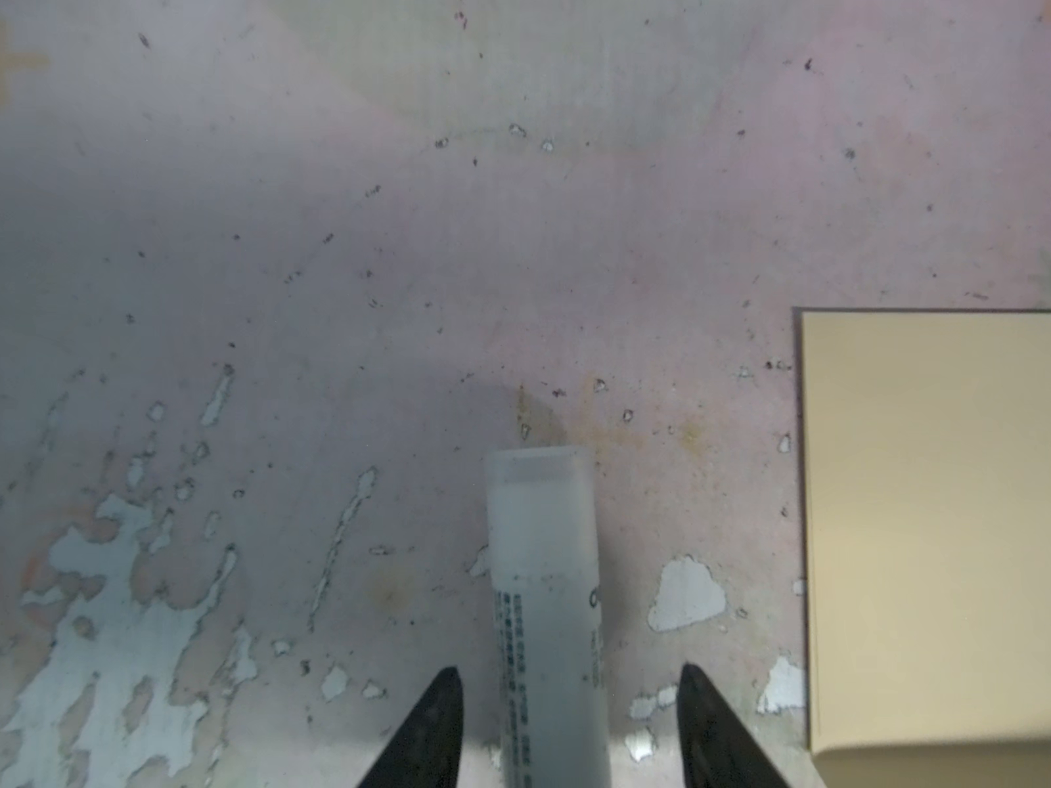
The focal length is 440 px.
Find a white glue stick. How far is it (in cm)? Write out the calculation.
Pixel: (545, 599)
Edge pixels: (495, 621), (601, 616)
Apparent size = √((601 - 495)² + (621 - 616)²) = 106 px
True size ≈ 2.3 cm
Distance from the camera = focal length × true size / apparent size = 440 × 2.3 / 106 = 9.5 cm
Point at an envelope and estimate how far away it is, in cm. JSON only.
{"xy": [1004, 519], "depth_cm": 12.0}
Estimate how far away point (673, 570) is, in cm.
11.8
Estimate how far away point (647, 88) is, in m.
0.12
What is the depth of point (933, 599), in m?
0.12
